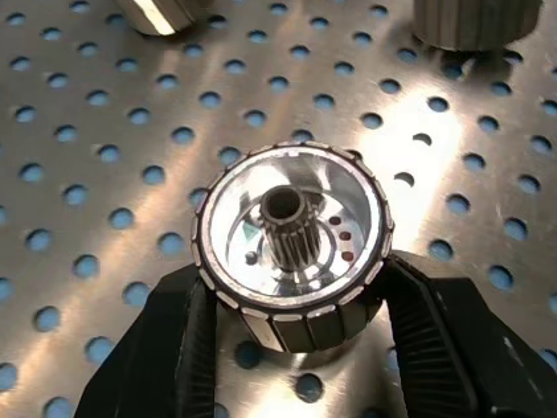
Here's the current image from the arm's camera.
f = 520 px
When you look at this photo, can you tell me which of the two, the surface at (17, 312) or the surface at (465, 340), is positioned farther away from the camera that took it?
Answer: the surface at (17, 312)
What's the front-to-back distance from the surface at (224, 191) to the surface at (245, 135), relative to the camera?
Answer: around 52 mm
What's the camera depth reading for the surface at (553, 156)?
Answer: around 158 mm
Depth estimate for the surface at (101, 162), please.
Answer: around 154 mm
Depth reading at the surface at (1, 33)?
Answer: around 182 mm
